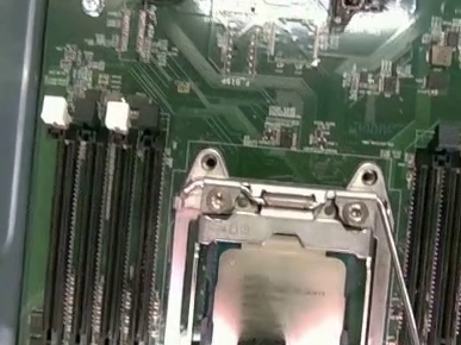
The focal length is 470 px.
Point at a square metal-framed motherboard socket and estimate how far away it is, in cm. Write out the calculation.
Pixel: (275, 261)
Edges: (170, 275), (388, 292)
Apparent size = √((388 - 170)² + (292 - 275)²) = 219 px
Real size ≈ 7.6 cm
Distance from the camera = focal length × real size / apparent size = 470 × 7.6 / 219 = 16.3 cm
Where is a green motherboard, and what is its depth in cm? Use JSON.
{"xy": [243, 67], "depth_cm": 16.6}
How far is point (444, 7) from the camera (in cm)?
16.5
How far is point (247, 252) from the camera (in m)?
0.157
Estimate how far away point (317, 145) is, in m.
0.165
